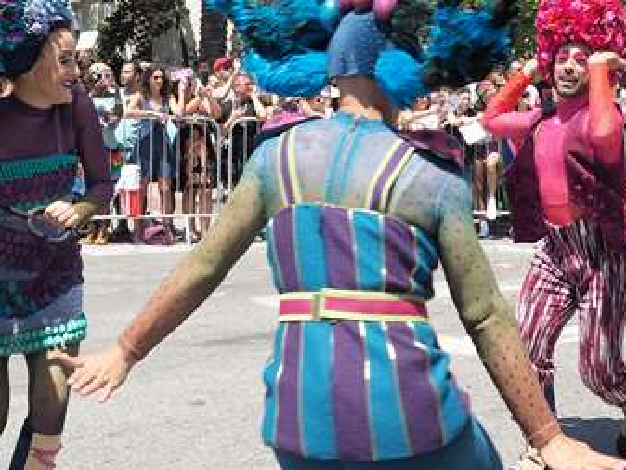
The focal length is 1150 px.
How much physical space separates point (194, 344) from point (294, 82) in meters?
4.66

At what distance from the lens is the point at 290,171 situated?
2.52 m

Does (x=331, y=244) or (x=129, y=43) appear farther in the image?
(x=129, y=43)

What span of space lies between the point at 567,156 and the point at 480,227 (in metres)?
8.05

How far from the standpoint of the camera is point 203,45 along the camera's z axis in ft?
80.7

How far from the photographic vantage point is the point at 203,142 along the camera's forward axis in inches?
467

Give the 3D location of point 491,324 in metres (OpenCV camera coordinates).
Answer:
(0.40, 0.20, 2.54)

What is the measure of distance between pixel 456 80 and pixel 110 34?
2916cm

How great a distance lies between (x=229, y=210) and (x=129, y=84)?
989cm

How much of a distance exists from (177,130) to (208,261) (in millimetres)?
9344

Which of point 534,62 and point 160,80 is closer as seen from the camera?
point 534,62

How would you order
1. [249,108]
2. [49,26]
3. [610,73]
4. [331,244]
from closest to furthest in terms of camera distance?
1. [331,244]
2. [49,26]
3. [610,73]
4. [249,108]

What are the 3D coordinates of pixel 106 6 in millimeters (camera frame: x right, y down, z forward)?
(-5969, -6633, 33363)

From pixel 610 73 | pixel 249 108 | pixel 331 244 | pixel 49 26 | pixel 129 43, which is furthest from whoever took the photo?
pixel 129 43

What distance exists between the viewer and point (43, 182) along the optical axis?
3.67 metres

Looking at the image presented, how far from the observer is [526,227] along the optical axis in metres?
4.49

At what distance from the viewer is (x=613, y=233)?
4.48 meters

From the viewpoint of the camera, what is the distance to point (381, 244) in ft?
8.01

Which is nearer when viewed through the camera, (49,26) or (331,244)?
(331,244)

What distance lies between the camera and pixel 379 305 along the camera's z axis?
2450 mm

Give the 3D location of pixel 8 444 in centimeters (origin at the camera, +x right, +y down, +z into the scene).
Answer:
(-136, 94, 537)

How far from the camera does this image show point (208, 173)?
12151 mm

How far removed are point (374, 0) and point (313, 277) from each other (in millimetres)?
650
